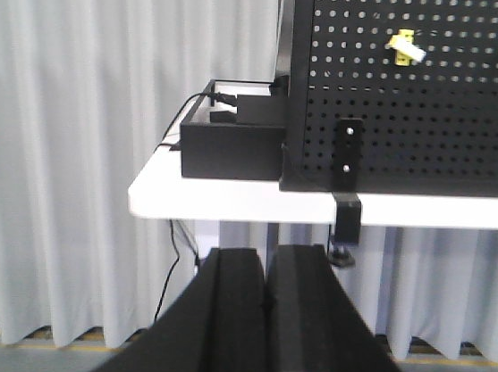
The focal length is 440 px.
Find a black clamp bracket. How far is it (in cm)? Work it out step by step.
Location: (349, 128)
Edge pixels: (343, 267), (350, 119)
Apparent span = sqrt((350 - 343)^2 + (267 - 119)^2) = 148 px
Physical span ≈ 17.8 cm
Distance from the camera = focal length * physical span / apparent span = 440 * 17.8 / 148 = 52.9 cm
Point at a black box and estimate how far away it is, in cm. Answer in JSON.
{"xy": [237, 147], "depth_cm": 54.6}
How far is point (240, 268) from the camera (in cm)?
11.0
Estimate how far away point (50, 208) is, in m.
1.281
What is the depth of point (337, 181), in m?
0.526
